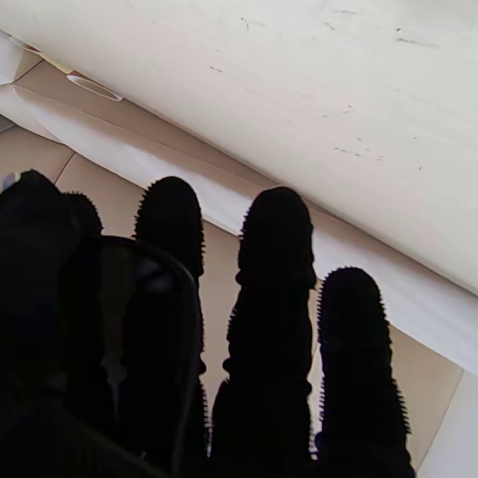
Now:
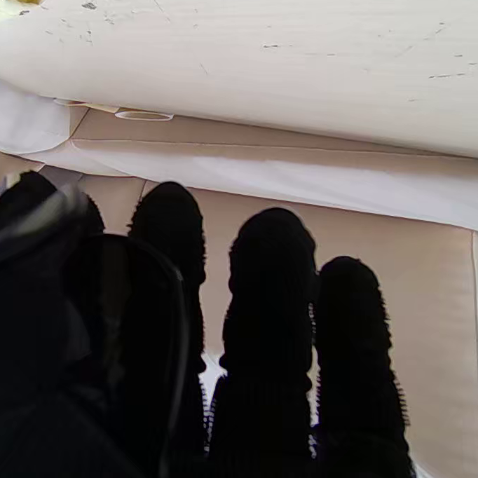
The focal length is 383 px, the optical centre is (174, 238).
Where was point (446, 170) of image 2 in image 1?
[333, 231]
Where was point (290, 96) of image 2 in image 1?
[226, 120]
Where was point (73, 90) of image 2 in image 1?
[31, 34]
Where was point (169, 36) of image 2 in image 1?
[130, 22]
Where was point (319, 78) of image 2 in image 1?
[251, 114]
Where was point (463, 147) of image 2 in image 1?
[351, 216]
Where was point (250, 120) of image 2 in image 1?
[190, 129]
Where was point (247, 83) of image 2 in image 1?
[192, 94]
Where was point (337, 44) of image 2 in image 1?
[270, 90]
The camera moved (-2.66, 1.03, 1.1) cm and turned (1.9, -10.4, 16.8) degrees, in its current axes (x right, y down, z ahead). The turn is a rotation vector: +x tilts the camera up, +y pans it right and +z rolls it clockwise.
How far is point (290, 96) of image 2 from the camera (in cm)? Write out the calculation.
In image 1: (226, 120)
Lens distortion: small
Corrected for the turn = (226, 120) rotated by (-1.9, 10.4, -16.8) degrees = (261, 109)
Disparity in x = 261 - 290 = -29 px
Pixels from centre = 261 - 174 = 87 px
Depth = (focal length * move right - pixels from centre * move ahead) / disparity = (383 * (-2.66) - 87 * 1.1) / (-29) = (-1018.78 - 95.7) / (-29) = -1114.48 / (-29) = 38.4 cm
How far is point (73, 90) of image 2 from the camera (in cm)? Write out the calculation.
In image 1: (31, 34)
Lens distortion: small
Corrected for the turn = (31, 34) rotated by (-1.9, 10.4, -16.8) degrees = (60, 98)
Disparity in x = 60 - 73 = -13 px
Pixels from centre = 60 - 174 = -114 px
Depth = (focal length * move right - pixels from centre * move ahead) / disparity = (383 * (-2.66) - (-114) * 1.1) / (-13) = (-1018.78 - (-125.4)) / (-13) = -893.38 / (-13) = 68.7 cm
